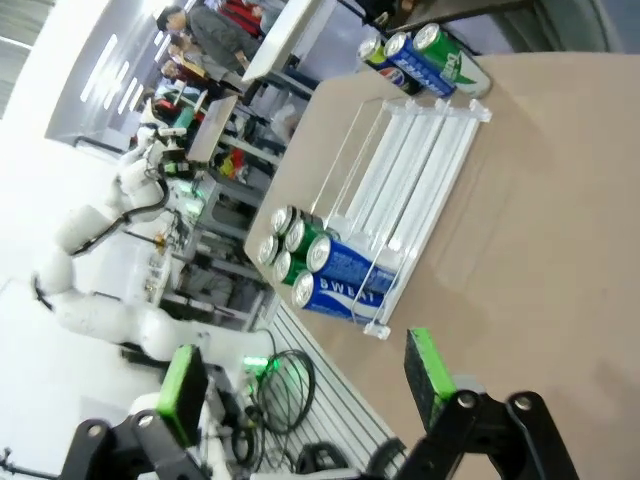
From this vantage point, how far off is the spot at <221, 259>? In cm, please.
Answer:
275.8 cm
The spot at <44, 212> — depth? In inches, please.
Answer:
119.1 in
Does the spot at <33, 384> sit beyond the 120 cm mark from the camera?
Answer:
yep
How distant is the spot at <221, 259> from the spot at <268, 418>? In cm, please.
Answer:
194.2 cm
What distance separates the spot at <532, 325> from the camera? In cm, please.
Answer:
34.8 cm
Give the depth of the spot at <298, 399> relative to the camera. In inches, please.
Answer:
34.9 in
